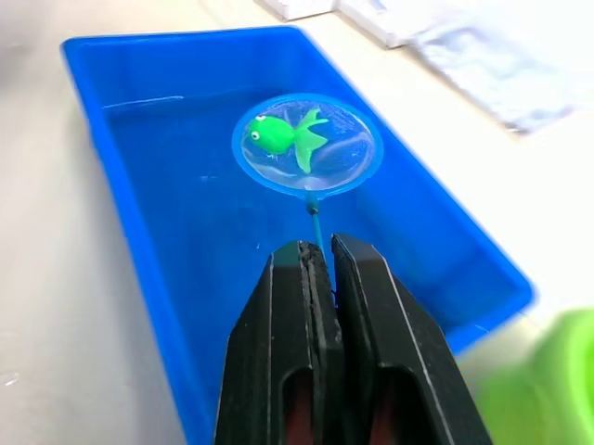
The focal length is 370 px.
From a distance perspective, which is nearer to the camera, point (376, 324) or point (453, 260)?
point (376, 324)

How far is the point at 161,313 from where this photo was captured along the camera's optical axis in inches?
5.96

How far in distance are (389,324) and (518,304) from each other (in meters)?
0.167

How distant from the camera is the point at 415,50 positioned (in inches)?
20.89

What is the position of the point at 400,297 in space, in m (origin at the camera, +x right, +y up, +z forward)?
(0.019, -0.014, 0.066)

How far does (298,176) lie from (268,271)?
0.350 feet

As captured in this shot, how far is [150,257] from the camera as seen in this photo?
167mm

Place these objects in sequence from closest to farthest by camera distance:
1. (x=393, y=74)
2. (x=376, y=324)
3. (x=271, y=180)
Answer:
(x=376, y=324) → (x=271, y=180) → (x=393, y=74)

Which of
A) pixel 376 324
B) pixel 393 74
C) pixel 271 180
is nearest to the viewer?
pixel 376 324

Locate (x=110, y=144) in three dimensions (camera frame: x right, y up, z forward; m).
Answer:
(-0.108, 0.044, 0.209)

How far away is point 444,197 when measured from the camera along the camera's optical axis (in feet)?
0.750

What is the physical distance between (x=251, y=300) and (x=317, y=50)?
28.8cm

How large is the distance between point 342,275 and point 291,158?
0.114 m

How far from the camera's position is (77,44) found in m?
0.247

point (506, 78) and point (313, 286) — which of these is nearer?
point (313, 286)

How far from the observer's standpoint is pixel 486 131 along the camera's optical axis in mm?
441

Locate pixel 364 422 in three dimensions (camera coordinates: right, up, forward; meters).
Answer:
(0.011, -0.034, 0.061)

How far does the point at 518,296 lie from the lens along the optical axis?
196 millimetres

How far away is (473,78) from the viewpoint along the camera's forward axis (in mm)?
493

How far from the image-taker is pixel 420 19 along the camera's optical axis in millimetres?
560

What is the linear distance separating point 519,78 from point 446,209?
395mm

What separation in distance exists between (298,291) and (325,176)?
114 mm
